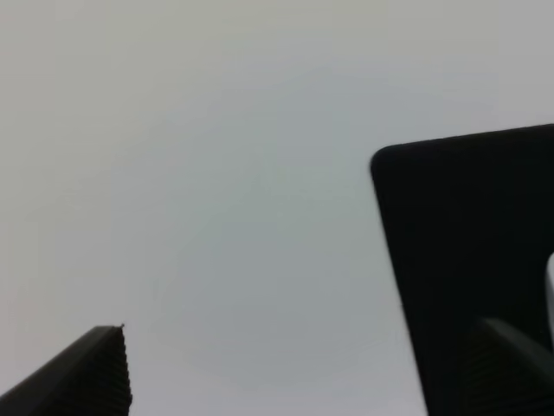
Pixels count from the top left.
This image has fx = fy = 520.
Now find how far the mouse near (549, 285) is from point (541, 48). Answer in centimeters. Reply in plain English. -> 17.7 centimeters
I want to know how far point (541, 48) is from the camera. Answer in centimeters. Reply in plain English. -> I'd say 39.5 centimeters.
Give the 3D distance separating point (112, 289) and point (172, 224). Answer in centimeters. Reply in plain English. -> The distance is about 5.6 centimeters.
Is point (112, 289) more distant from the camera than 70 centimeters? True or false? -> false
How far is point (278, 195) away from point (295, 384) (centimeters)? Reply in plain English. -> It's about 12.4 centimeters.
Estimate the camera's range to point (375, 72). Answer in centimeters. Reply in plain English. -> Somewhere near 38.7 centimeters.
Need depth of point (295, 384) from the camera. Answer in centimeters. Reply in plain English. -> I'd say 33.5 centimeters.
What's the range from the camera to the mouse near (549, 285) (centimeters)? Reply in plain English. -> Around 34.8 centimeters.
